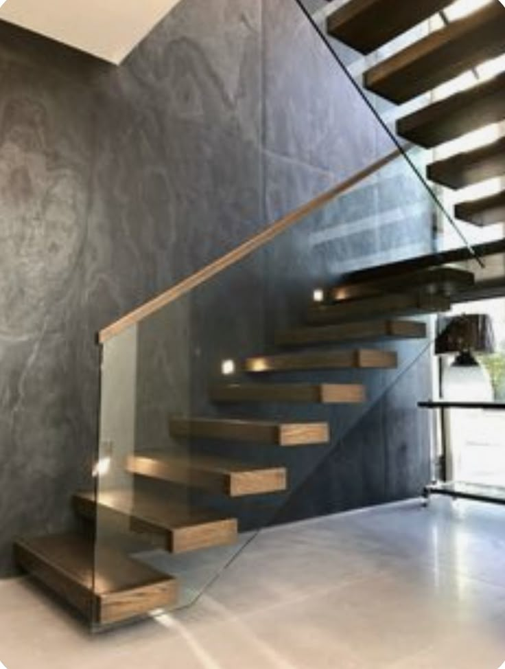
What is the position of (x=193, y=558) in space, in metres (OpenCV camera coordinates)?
(-0.26, 0.99, 2.61)

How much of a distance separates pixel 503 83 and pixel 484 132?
0.53 metres

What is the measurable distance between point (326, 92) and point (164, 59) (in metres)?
1.59

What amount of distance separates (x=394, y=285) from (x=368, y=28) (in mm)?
1534

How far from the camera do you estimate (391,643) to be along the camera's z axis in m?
2.21

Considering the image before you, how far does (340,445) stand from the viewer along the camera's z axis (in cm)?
466

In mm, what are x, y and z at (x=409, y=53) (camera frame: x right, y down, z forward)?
(697, -1245, 2611)

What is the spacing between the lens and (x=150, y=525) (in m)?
2.57

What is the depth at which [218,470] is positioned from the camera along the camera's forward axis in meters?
2.64

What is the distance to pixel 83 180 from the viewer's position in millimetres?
3434

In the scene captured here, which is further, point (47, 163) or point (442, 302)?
point (442, 302)

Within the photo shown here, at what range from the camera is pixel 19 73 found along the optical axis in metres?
3.25

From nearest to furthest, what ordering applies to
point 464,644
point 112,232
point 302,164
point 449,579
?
point 464,644, point 449,579, point 112,232, point 302,164

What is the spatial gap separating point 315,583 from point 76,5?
314cm

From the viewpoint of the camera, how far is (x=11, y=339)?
10.2 feet

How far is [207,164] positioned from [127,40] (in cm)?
95

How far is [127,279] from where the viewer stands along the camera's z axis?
357 centimetres

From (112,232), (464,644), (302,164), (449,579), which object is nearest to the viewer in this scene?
(464,644)

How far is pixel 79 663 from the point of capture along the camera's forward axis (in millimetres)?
2078

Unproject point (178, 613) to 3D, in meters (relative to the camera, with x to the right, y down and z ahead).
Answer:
(-0.32, 1.19, 2.53)

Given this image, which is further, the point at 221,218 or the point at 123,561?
the point at 221,218

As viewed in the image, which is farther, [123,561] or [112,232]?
[112,232]

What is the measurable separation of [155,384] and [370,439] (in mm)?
2665
